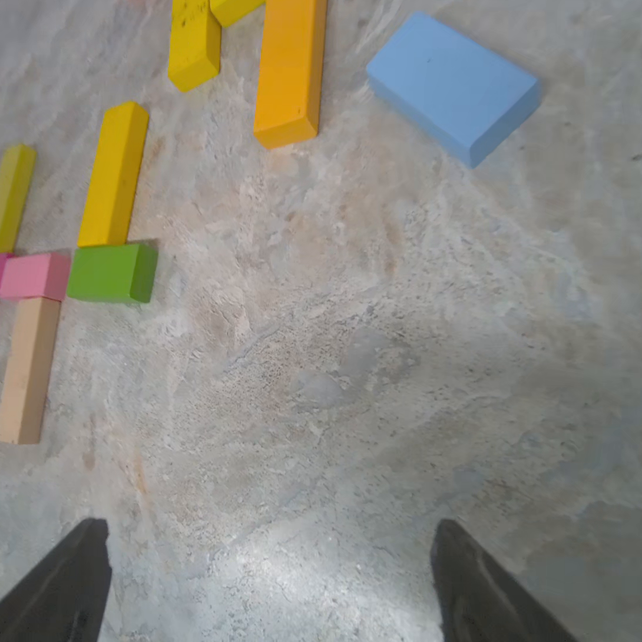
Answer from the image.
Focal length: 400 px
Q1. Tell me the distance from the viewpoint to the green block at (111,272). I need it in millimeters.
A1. Measured from the camera, the green block at (111,272) is 230 mm away.

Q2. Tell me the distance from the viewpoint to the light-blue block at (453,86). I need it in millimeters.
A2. Measured from the camera, the light-blue block at (453,86) is 145 mm away.

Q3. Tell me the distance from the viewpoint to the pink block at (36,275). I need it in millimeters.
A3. Measured from the camera, the pink block at (36,275) is 273 mm away.

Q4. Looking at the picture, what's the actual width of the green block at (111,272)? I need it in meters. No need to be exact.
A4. The true width of the green block at (111,272) is 0.03 m.

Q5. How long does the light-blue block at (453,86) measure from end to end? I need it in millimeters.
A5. The true length of the light-blue block at (453,86), not its pixel size, is 60 mm.

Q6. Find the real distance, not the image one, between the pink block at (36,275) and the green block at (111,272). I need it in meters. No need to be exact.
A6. The actual distance between the pink block at (36,275) and the green block at (111,272) is close to 0.08 m.

